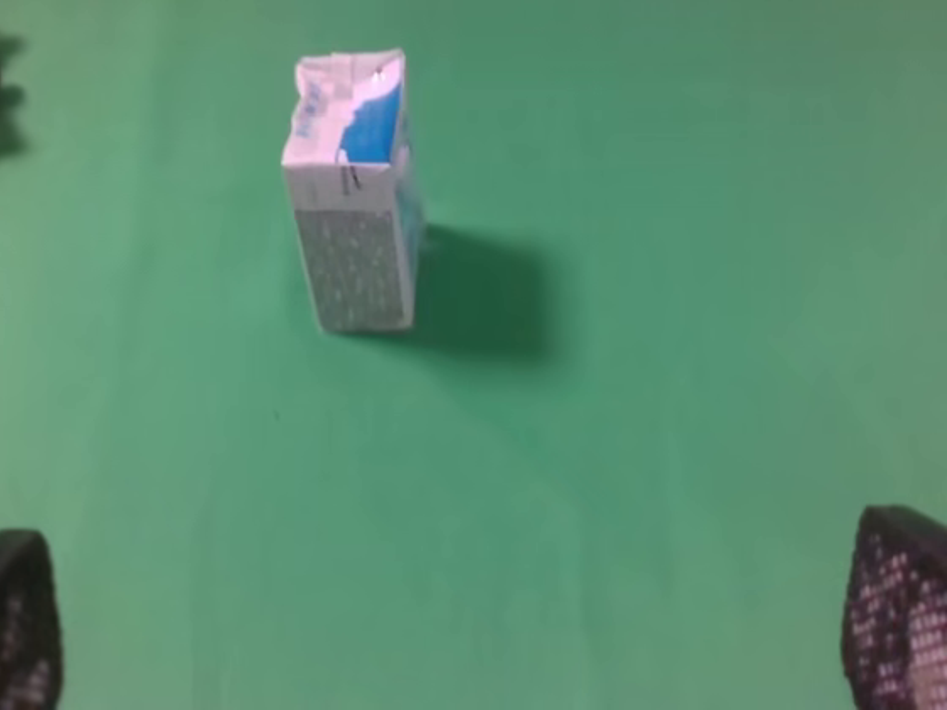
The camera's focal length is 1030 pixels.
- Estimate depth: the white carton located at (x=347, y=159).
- 37.3 cm
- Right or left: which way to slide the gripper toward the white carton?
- left
